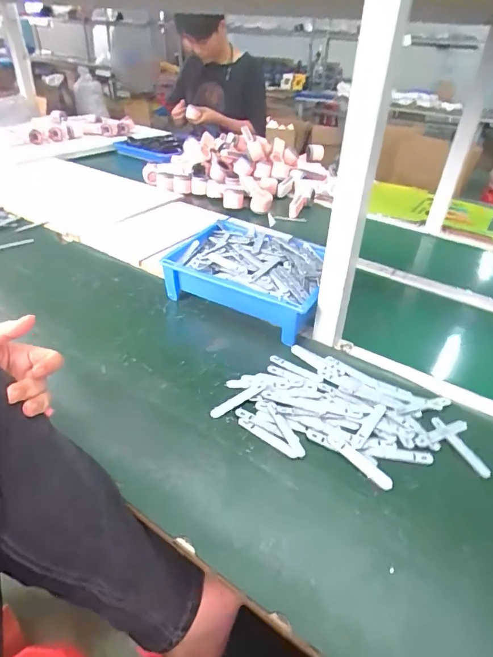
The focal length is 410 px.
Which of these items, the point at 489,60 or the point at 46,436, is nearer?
the point at 46,436

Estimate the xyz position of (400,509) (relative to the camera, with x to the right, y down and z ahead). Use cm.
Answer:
(17.9, 21.0, 48.1)

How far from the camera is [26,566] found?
40.7 centimetres

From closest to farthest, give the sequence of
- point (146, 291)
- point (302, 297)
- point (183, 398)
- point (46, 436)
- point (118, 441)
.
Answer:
point (46, 436)
point (118, 441)
point (183, 398)
point (302, 297)
point (146, 291)

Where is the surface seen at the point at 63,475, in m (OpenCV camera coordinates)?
(-0.190, 0.152, 0.429)

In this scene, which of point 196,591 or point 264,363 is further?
point 264,363

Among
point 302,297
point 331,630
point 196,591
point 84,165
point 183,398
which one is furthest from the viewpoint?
point 84,165

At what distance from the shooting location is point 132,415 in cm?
58.5

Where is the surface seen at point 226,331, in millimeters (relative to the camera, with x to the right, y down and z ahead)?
(-37, 5, 762)

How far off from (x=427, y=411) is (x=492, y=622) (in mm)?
260

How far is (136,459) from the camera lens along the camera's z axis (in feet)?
1.703

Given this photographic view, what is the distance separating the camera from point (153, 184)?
1.407 metres

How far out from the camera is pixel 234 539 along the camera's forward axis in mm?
453

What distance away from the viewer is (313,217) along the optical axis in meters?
1.230

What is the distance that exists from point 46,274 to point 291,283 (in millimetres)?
547

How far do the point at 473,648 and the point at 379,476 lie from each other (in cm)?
17.8

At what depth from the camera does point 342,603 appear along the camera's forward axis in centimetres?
40.8

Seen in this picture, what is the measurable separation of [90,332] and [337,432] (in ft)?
1.540

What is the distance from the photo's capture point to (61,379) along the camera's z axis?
638 mm

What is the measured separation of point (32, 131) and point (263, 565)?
205.4 cm

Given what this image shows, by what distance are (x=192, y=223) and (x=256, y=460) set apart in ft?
2.986

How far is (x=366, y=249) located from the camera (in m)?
1.246

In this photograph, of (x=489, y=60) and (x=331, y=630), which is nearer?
(x=331, y=630)
